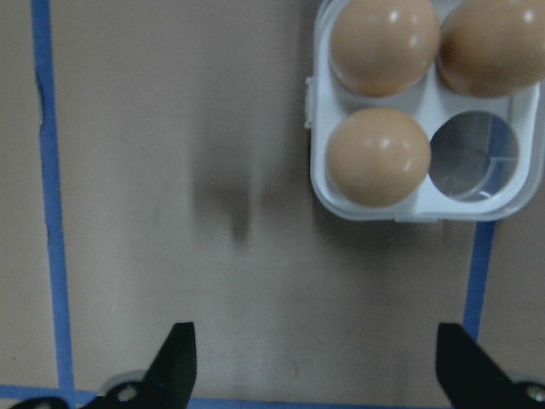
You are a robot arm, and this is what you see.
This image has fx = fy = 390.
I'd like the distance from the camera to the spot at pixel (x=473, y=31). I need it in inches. 5.8
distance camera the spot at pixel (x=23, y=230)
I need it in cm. 23.0
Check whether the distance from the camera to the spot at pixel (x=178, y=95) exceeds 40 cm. Nope.
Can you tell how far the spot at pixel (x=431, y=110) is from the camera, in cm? 17.6
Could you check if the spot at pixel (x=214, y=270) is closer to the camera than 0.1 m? Nope.
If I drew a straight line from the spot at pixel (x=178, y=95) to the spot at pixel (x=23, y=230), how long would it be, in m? 0.122
